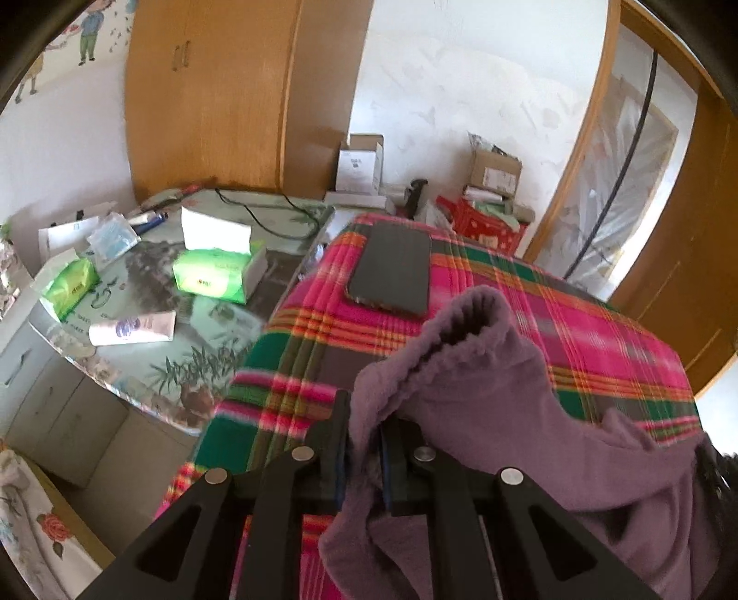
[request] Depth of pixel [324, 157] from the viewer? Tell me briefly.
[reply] Approximately 93.3 centimetres.
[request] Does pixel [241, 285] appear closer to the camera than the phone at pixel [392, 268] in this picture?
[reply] nope
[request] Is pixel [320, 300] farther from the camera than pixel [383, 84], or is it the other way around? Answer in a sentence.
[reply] The farther one is pixel [383, 84].
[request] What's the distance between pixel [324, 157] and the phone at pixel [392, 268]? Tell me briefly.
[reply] About 88.8 centimetres, straight-line.
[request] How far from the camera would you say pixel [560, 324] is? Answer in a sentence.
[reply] I'd estimate 29.2 centimetres.
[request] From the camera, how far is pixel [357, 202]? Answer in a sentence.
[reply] I'd estimate 106.7 centimetres.
